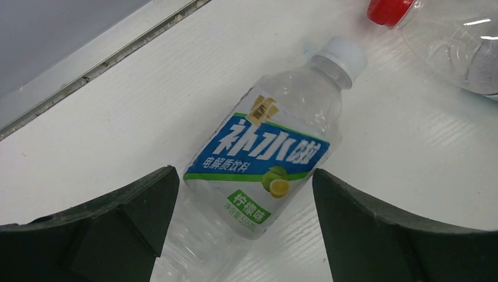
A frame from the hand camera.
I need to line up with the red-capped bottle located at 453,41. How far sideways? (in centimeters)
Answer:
16.7 centimeters right.
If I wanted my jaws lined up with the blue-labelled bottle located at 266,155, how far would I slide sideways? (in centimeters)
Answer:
Maybe 1.3 centimeters right.
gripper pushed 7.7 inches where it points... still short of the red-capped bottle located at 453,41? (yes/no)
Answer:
no
